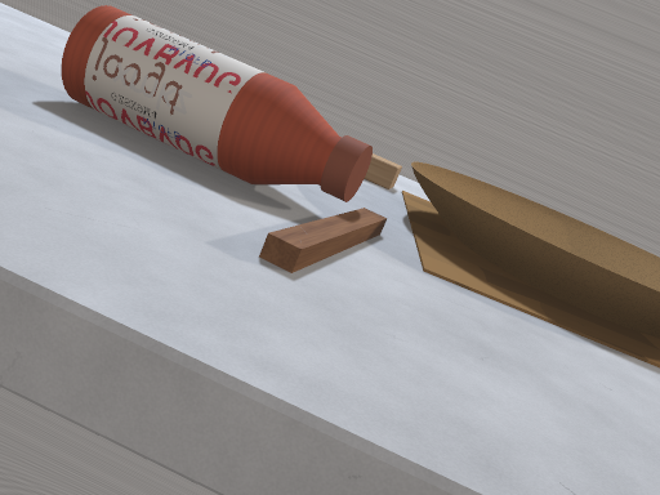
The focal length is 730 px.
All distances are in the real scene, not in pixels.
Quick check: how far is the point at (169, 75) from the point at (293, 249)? 14.5 centimetres
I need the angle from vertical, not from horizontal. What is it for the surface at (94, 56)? 6 degrees
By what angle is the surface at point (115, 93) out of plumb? 23 degrees
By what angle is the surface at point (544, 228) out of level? 34 degrees
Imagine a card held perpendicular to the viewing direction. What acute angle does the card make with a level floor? 77 degrees
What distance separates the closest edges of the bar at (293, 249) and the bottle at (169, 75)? 0.5 centimetres
